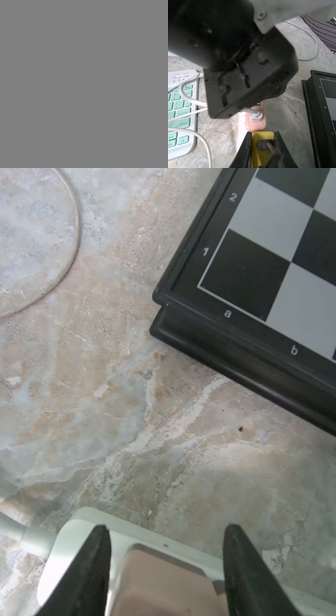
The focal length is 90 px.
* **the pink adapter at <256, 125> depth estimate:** 10.1 cm
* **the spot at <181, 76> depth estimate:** 21.2 cm
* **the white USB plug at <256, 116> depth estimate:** 9.6 cm
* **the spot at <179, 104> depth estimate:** 18.5 cm
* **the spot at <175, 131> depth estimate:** 16.6 cm
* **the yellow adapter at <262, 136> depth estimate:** 8.3 cm
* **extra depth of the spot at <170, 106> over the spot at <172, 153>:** 3.1 cm
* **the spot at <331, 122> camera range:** 14.6 cm
